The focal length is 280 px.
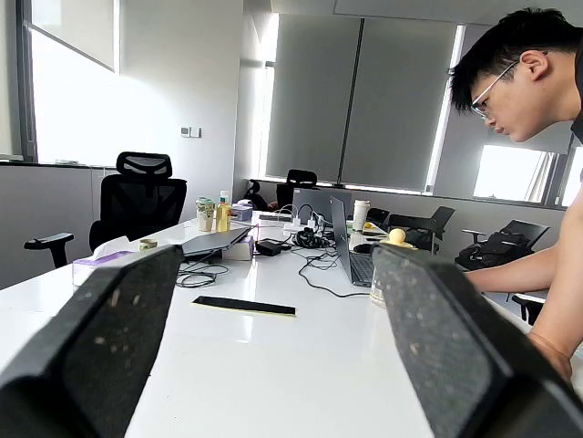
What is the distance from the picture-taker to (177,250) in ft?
0.318

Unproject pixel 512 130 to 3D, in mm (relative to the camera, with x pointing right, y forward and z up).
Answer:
(478, 575, 215)

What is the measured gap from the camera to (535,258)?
0.615 meters

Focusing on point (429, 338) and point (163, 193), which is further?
point (163, 193)

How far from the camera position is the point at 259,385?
37.9 centimetres

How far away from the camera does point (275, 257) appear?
95.6 centimetres

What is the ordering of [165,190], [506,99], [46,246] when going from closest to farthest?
[506,99], [46,246], [165,190]

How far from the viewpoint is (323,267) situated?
899 mm

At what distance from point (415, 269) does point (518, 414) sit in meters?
0.035

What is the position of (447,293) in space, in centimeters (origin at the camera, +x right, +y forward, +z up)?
(3.8, 6.3, -1.3)

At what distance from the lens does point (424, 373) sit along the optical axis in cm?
7.2

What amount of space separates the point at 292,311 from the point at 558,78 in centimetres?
66.6

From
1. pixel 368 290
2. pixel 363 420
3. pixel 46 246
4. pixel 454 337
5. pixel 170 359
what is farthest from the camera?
pixel 46 246

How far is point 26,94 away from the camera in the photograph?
150.0cm

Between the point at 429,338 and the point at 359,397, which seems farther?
the point at 359,397

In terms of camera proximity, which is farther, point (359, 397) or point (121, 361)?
point (359, 397)

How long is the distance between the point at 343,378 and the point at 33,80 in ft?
7.151

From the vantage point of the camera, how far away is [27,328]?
44.6cm

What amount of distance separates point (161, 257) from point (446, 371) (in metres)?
0.081

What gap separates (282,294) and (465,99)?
0.605 meters

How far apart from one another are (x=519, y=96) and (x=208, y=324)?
0.737 meters

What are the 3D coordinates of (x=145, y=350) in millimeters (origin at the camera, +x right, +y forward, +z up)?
(-37, 75, -31)

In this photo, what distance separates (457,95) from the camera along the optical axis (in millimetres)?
623
